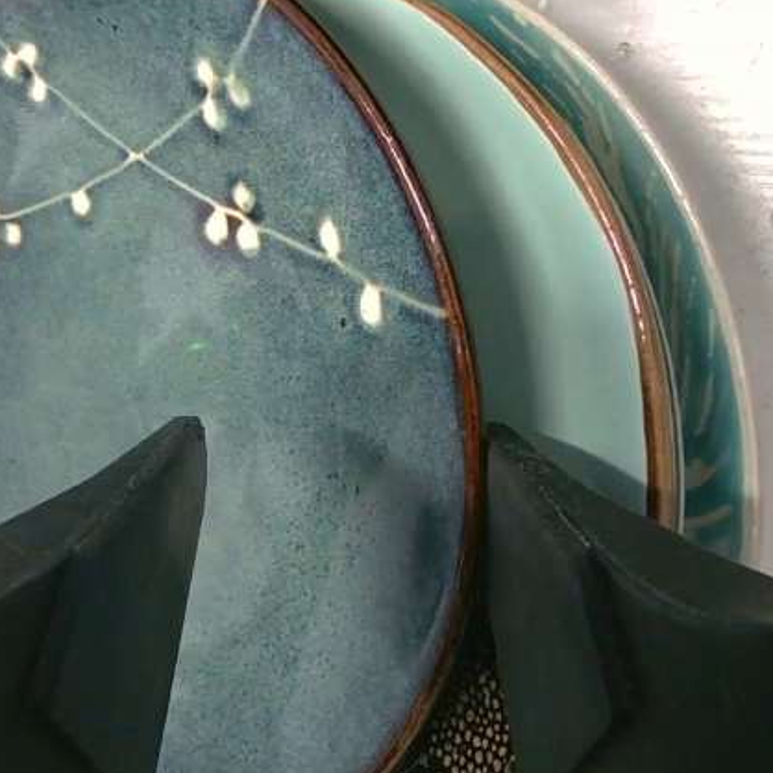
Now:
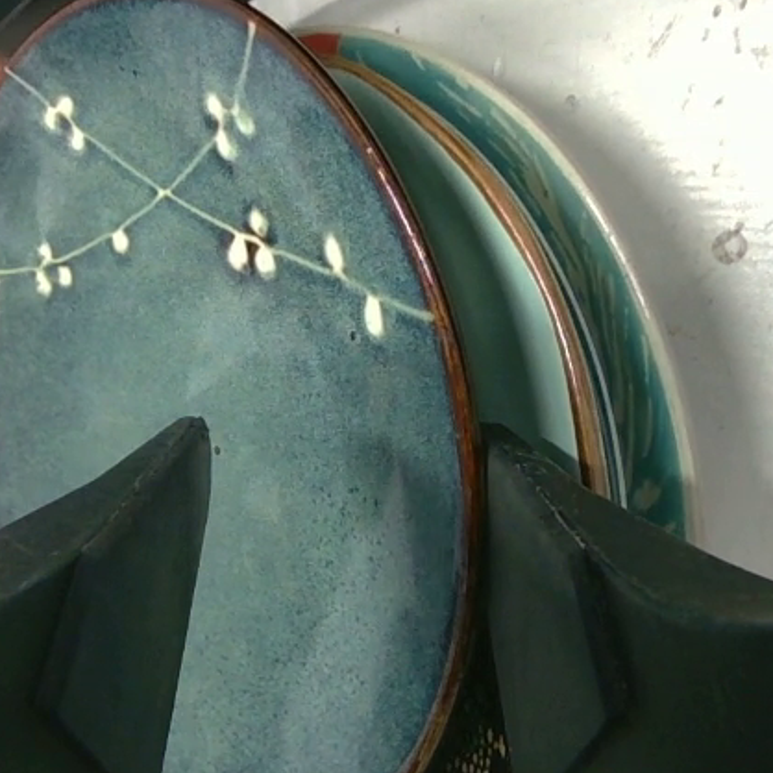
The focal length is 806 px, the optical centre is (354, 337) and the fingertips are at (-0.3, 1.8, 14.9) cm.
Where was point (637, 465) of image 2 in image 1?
[688, 448]
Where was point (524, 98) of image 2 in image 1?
[577, 41]
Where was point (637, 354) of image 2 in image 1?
[701, 326]
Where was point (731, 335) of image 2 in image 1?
out of view
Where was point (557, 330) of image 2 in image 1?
[631, 300]
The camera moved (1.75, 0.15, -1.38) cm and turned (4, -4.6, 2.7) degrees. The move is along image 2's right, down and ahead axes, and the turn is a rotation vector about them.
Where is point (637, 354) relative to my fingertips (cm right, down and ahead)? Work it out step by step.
Same point in image 1: (701, 326)
Lens distortion: small
Without the rotation = (701, 326) rotated by (-4, 4.6, -2.7) degrees = (781, 364)
Parallax in x = 781 - 637 = 144 px
Pixels from centre = 781 - 354 = 427 px
Depth = (focal length * move right - pixels from centre * move ahead) / parallax = (806 * 1.75 - 427 * (-1.38)) / 144 = (1410.5 - (-589.26)) / 144 = 1999.76 / 144 = 13.9 cm
Right of the camera = (x - centre x) * depth / focal length = (637 - 354) * 13.9 / 806 = 4.9 cm
Down from the camera = (y - centre y) * depth / focal length = (354 - 337) * 13.9 / 806 = 0.3 cm
From the fingertips = (right, down, depth) - fingertips = (4.9, 0.3, 13.9) - (-0.3, 1.8, 14.9) = (5.2, -1.5, -1.0) cm
Is that point where the fingertips would close? no
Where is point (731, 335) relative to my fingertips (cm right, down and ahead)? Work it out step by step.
Same point in image 1: out of view, so can't triangulate
Depth ~ 15.2 cm
Right of the camera = (x - centre x) * depth / focal length = (731 - 354) * 15.2 / 806 = 7.1 cm
Down from the camera = (y - centre y) * depth / focal length = (335 - 337) * 15.2 / 806 = 0.0 cm
From the fingertips = (right, down, depth) - fingertips = (7.1, 0.0, 15.2) - (-0.3, 1.8, 14.9) = (7.4, -1.8, 0.3) cm
Is that point where the fingertips would close? no
